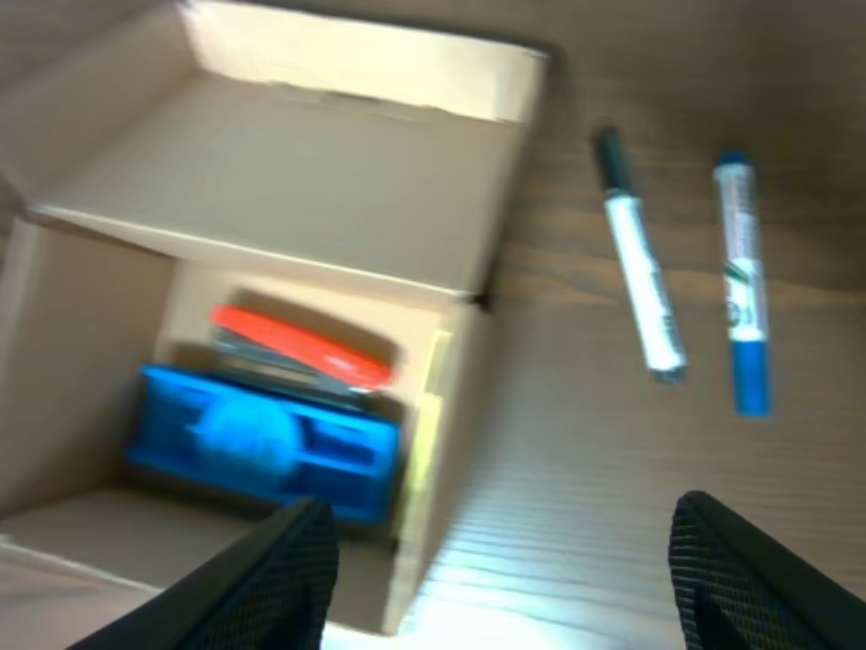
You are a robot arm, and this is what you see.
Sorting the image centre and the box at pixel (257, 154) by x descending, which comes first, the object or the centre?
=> the centre
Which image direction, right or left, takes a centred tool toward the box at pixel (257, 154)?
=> left
